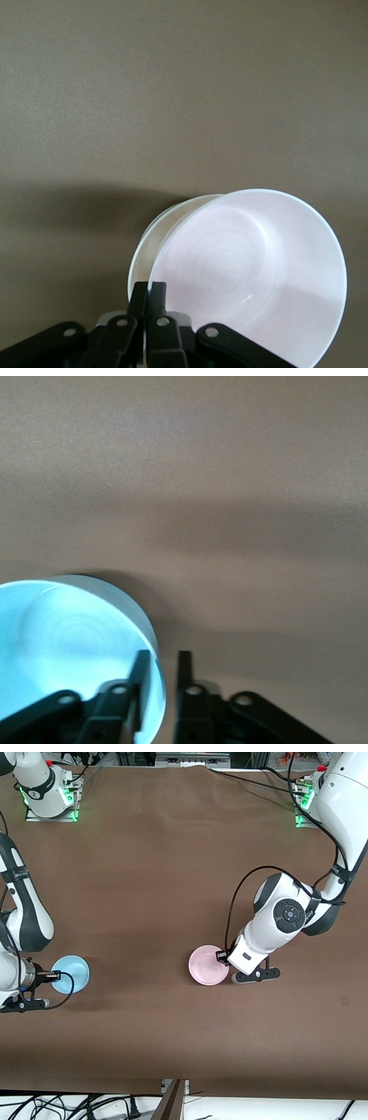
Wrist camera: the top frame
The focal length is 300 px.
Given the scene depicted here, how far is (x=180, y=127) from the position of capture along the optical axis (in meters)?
0.23

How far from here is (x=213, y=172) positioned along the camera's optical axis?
238 mm

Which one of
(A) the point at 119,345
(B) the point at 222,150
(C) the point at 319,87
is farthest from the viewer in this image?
(C) the point at 319,87

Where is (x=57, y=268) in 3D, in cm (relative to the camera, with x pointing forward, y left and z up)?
(21.0, 9.2, -6.2)

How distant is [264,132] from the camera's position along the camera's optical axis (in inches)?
9.74

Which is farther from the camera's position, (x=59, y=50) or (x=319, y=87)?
(x=319, y=87)

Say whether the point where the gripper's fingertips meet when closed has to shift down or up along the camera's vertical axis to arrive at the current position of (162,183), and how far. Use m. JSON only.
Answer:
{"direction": "up", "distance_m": 0.064}

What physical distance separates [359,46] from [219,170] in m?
0.17

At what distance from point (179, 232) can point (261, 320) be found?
0.258 ft

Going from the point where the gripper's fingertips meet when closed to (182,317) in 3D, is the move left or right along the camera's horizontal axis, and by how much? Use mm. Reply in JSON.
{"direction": "right", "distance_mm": 18}

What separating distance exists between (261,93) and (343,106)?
0.267 ft

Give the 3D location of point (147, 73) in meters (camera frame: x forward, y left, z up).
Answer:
(0.214, 0.026, 0.080)

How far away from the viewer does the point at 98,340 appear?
0.10 metres

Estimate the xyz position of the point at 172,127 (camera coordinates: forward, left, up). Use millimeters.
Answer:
(224, 9, 42)

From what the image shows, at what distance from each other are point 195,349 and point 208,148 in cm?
15.5

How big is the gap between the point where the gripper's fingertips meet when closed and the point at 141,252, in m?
0.05

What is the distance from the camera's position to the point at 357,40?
264mm

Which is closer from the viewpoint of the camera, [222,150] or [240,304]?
[240,304]

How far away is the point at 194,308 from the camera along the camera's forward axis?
0.20 metres

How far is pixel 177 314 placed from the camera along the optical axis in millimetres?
141

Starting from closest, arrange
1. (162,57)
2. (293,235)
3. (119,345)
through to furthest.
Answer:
(119,345) < (293,235) < (162,57)

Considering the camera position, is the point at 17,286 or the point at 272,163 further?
the point at 272,163

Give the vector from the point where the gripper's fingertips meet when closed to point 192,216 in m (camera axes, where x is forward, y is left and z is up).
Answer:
(-0.006, -0.023, 0.047)

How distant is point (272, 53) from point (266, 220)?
0.14 m

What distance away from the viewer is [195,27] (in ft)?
0.72

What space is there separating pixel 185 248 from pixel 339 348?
21.9cm

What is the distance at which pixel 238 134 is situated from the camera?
240 mm
